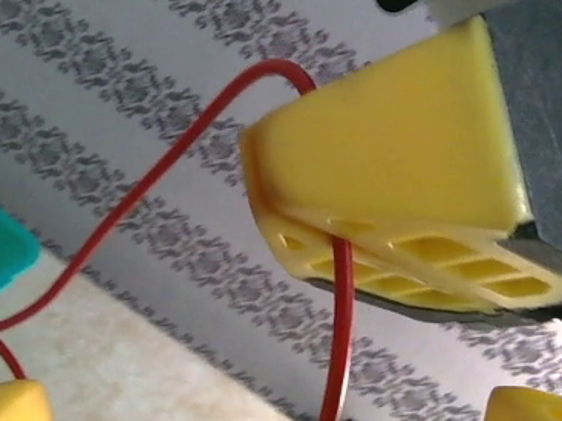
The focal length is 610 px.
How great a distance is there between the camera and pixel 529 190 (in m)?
0.087

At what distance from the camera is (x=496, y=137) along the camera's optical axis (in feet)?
0.286

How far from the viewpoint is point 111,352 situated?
622mm

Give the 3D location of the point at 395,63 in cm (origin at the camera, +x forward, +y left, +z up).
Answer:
(9.1, -1.7, 2.2)

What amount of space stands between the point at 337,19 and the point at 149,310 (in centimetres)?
42.4

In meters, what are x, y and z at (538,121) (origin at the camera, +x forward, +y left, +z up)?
(0.094, -0.040, 0.014)

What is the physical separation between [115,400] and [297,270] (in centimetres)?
51.6

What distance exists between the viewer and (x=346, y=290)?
103mm

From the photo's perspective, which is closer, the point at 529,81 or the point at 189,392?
the point at 529,81

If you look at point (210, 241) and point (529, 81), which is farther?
point (210, 241)

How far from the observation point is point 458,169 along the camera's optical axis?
8.7cm

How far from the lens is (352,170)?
3.51 inches

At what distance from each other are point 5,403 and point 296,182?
0.051 meters

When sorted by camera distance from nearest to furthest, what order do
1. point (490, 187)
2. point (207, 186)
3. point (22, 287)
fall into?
point (490, 187)
point (22, 287)
point (207, 186)

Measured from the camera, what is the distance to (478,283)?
0.109 metres

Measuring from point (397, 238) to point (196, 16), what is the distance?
0.604 meters

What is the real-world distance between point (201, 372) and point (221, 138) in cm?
26.4

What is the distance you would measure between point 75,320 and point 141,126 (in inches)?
9.12

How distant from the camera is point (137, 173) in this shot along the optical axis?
0.719 metres

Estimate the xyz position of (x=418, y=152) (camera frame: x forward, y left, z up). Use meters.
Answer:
(0.088, -0.020, 0.009)

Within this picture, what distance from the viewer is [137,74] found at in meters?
0.681

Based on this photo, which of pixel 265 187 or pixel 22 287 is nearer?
pixel 265 187

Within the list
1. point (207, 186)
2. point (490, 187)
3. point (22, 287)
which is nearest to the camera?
point (490, 187)
